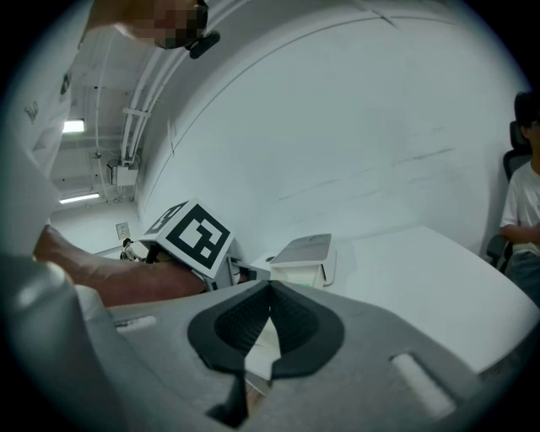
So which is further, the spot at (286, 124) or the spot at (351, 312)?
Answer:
the spot at (286, 124)
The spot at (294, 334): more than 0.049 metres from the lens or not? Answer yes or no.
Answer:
yes
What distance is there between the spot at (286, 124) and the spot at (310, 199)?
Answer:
approximately 0.442 metres
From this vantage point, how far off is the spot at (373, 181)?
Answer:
approximately 0.475 metres
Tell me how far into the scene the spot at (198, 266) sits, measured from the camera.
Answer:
approximately 0.100 metres
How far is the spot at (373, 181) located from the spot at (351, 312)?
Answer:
approximately 0.629 metres
